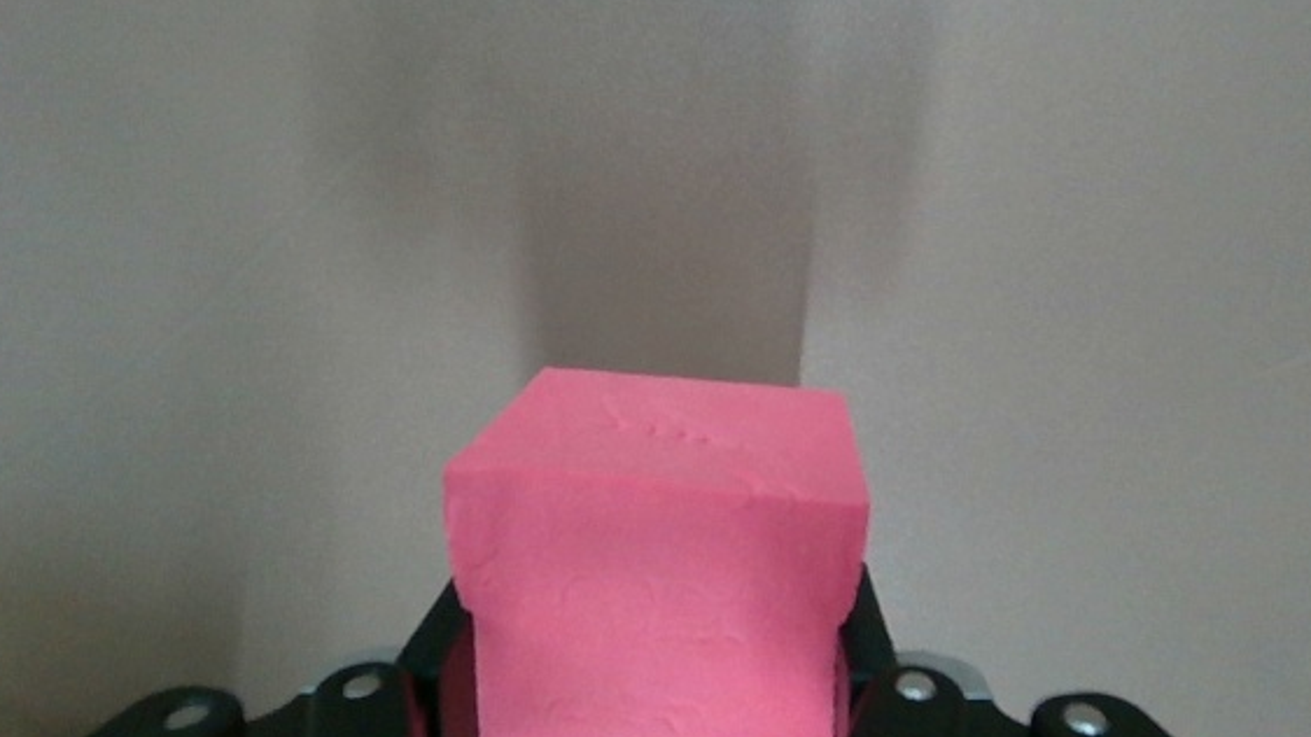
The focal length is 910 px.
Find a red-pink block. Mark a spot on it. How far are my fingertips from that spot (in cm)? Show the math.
Where the fingertips would meet: pixel (662, 636), depth ~ 16.4 cm
Red-pink block: pixel (656, 535), depth ~ 12.7 cm
Ahead = object depth - fingertip depth = 12.7 - 16.4 = -3.7 cm
Right of the fingertips ~ 0.2 cm
Down from the fingertips ~ -2.8 cm
Total distance = sqrt(ahead**2 + right**2 + down**2) = sqrt((-3.7)**2 + 0.2**2 + (-2.8)**2) = 4.6 cm
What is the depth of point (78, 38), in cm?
21.4
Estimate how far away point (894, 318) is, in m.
0.23
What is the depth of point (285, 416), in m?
0.23
